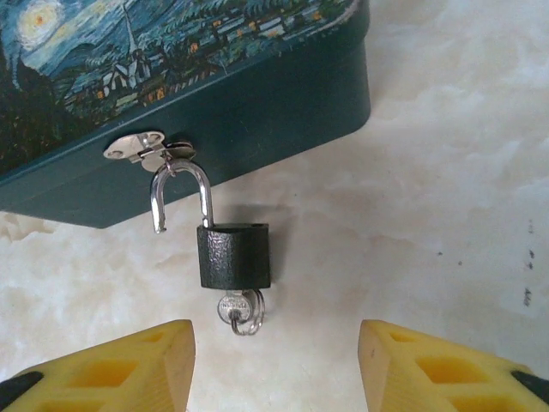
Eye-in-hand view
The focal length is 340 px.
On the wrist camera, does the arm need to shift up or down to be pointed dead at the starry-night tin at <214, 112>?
Up.

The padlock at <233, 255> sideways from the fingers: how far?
Left by 1.7 centimetres.

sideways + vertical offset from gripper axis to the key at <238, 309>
Left by 1.6 centimetres, down by 2.8 centimetres.

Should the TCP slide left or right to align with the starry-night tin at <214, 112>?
Left.

